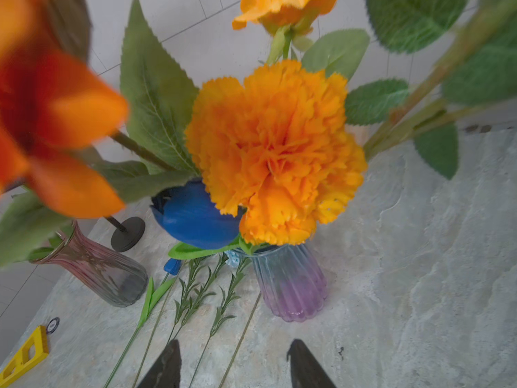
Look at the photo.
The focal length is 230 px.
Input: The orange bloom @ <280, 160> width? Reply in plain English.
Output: The estimated width of the orange bloom @ <280, 160> is 61 millimeters.
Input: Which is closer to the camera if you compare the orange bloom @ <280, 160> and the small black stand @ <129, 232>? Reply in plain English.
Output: Between the small black stand @ <129, 232> and the orange bloom @ <280, 160>, the nearer to the camera turns out to be the orange bloom.
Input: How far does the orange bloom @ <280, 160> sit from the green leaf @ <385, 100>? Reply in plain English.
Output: The direct distance between the green leaf @ <385, 100> and the orange bloom @ <280, 160> works out to 48 millimeters.
